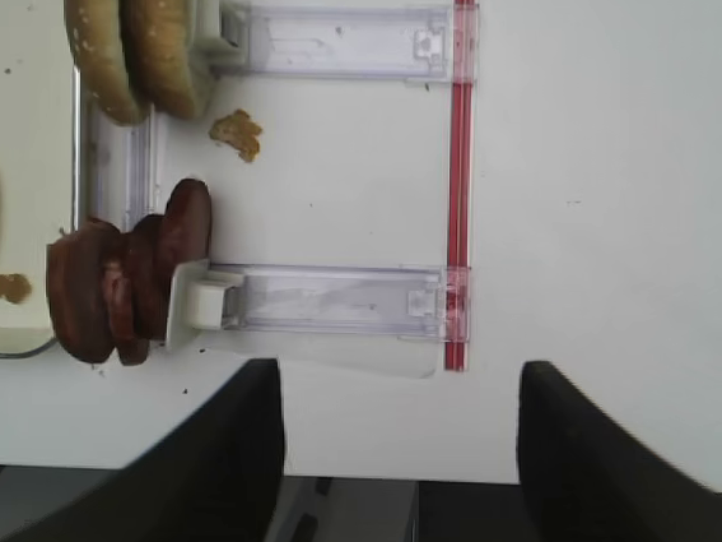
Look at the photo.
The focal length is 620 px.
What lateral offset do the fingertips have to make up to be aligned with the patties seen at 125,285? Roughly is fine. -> 12 cm left
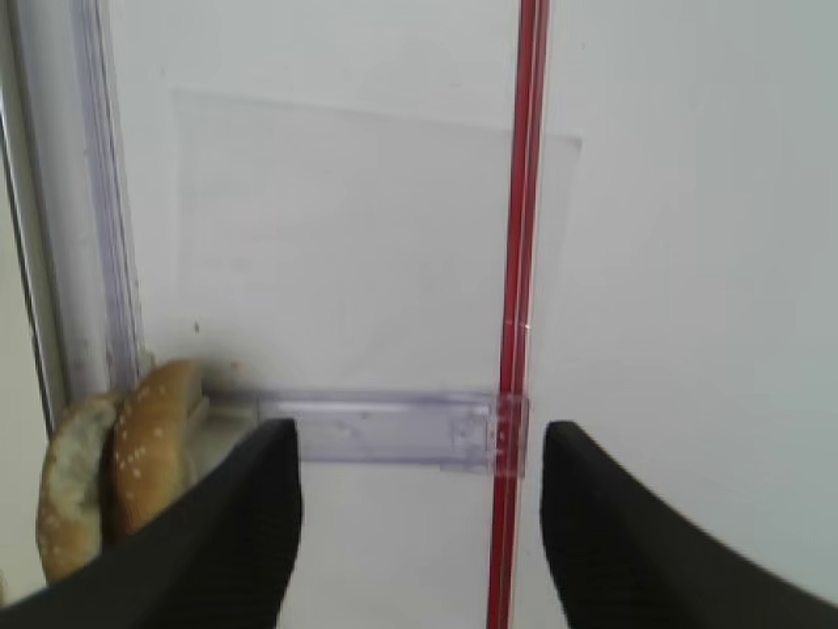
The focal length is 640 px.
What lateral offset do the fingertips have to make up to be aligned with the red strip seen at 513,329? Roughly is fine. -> 4 cm right
